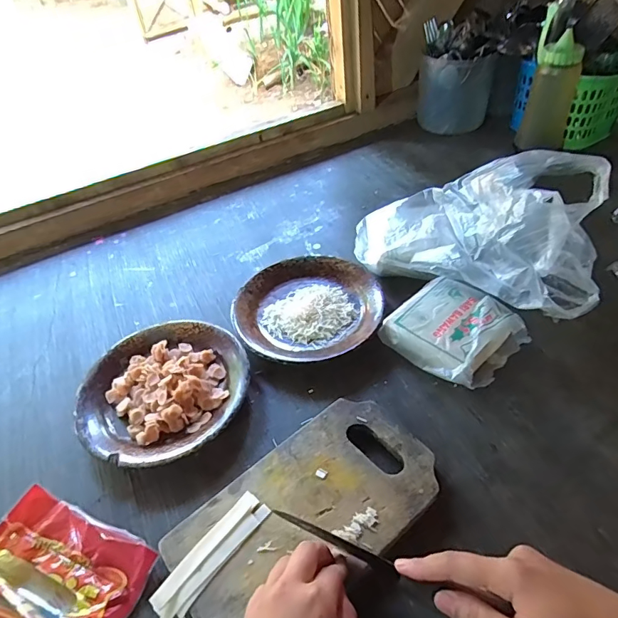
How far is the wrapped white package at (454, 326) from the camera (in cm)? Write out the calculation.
Opposite edges: (408, 299), (503, 365)
Actual size ≈ 13.3 cm
Size in pixels = sqrt((503 - 408)^2 + (365 - 299)^2) = 116 px
Focal length ≈ 450 px
Depth = focal length * actual size / size in pixels = 450 * 13.3 / 116 = 51.6 cm
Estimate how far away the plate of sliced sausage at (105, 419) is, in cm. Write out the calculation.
Opposite edges: (77, 392), (247, 391)
Actual size ≈ 19.0 cm
Size in pixels = sqrt((247 - 77)^2 + (392 - 391)^2) = 170 px
Depth = focal length * actual size / size in pixels = 450 * 19.0 / 170 = 50.3 cm
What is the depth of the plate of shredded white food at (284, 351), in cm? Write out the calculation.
Opposite edges: (230, 309), (383, 309)
Actual size ≈ 19.5 cm
Size in pixels = 383 - 230 = 153 px
Depth = focal length * actual size / size in pixels = 450 * 19.5 / 153 = 57.4 cm
